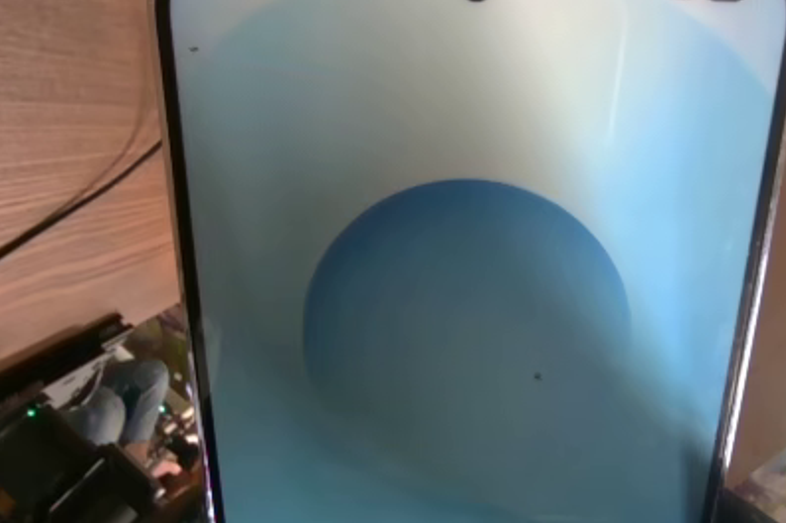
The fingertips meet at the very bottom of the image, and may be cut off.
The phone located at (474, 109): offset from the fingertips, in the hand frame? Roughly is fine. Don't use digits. Right by zero centimetres, up by six centimetres, forward by zero centimetres
